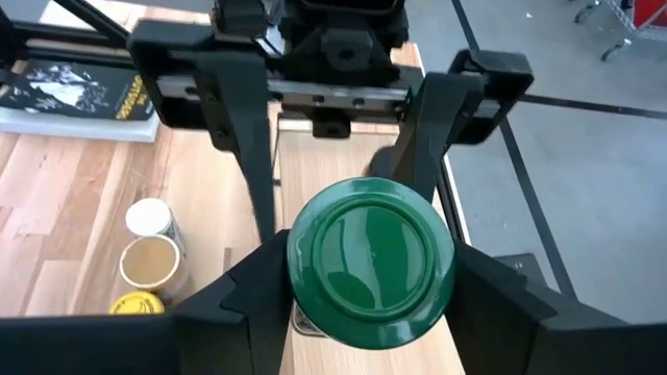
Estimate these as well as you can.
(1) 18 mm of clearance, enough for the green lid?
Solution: no
